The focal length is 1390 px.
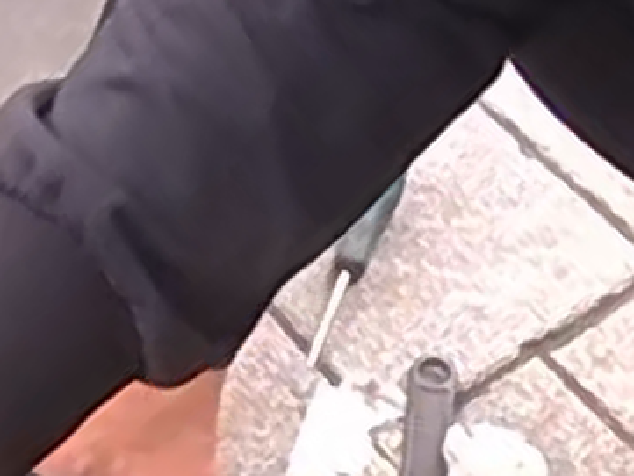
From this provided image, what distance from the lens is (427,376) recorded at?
0.909 meters

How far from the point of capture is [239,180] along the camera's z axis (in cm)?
38.2

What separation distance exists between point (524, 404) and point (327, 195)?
0.525m

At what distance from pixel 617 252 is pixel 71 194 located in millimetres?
697

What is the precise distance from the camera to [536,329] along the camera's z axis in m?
0.952

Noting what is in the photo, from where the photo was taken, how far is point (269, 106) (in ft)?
1.254

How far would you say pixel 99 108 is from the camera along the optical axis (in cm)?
38.1

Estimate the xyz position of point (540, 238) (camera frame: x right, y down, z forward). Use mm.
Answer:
(156, -1, 994)

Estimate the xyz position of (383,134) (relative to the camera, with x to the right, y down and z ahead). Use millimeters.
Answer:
(20, -32, 426)

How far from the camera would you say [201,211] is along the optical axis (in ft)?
1.239

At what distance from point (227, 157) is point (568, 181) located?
26.70 inches

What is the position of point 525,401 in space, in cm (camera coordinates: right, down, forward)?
(13.4, 10.4, 91.5)

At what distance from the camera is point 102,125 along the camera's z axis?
1.231 feet

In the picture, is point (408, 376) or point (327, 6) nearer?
point (327, 6)

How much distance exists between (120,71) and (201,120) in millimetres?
30

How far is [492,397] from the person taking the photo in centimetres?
91.4

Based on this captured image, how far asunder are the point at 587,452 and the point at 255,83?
0.571m

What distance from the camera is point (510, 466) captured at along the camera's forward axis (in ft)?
2.756
